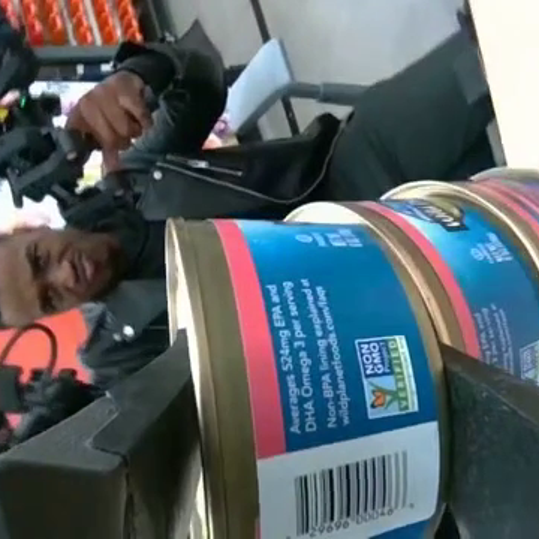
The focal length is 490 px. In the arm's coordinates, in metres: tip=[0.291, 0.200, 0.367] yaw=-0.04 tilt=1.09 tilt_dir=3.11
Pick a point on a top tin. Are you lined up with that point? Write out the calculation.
Top tin: pixel (307, 381)
Going straight down, the gripper lands: right of the picture
Gap right in the picture ≈ 0.022 m (measured parallel to the ground, though from here the point appears left of the landing spot)
Gap up in the picture ≈ 0.012 m
Picture right, in the arm's axes = (cos(yaw), sin(yaw)) = (cos(-0.04), sin(-0.04)) = (0.999, -0.040)
Picture up, in the arm's axes = (-sin(yaw), cos(yaw)) = (0.040, 0.999)
Move = gap right × picture right + gap up × picture up = 0.022 × (0.999, -0.040) + 0.012 × (0.040, 0.999) = (0.022, 0.011) m
Target = tip + move = (0.291, 0.200) + (0.022, 0.011) = (0.313, 0.211) m
Distance to move = √(0.022² + 0.011²) = 0.025 m
Lined up (within 0.02 m)? 0.025 ≥ 0.02, so no
